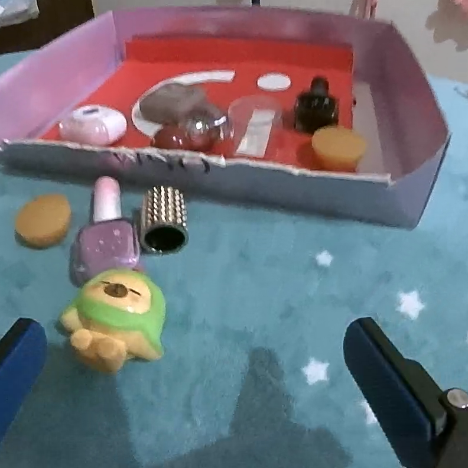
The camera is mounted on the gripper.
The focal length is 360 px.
If you nudge a selection box from the studded silver cylinder @ (165,218) to the orange disc on this image using arrow keys, do you press right or left?
[a] left
[b] right
=> a
Pick the item nearer the photo's right edge: the studded silver cylinder @ (165,218) or the orange disc?
[a] the orange disc
[b] the studded silver cylinder
=> b
To set a sponge in the same half of the image as the purple nail polish bottle @ (106,239), should the robot put it in the right or left half?
[a] left
[b] right
=> a
